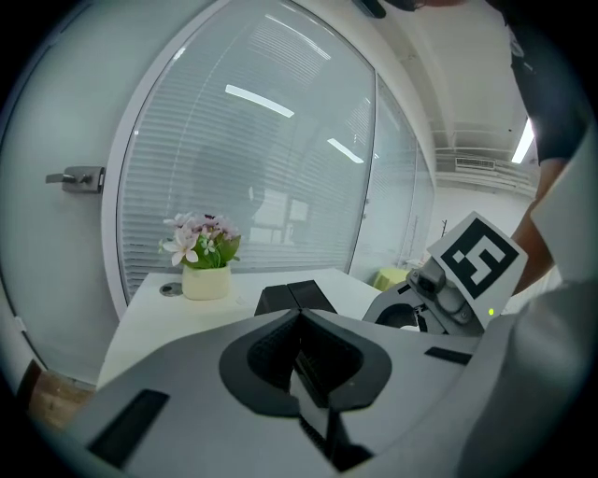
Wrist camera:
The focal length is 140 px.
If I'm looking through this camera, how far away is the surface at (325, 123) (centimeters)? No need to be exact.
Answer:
53 cm
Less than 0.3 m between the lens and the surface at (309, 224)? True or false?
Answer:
false
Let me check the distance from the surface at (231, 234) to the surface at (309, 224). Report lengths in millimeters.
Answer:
355 mm
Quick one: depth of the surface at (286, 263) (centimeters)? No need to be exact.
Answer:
59 cm
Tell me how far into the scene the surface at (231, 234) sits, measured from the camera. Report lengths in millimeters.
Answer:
341 mm
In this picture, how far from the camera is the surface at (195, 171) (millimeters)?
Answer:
338 mm
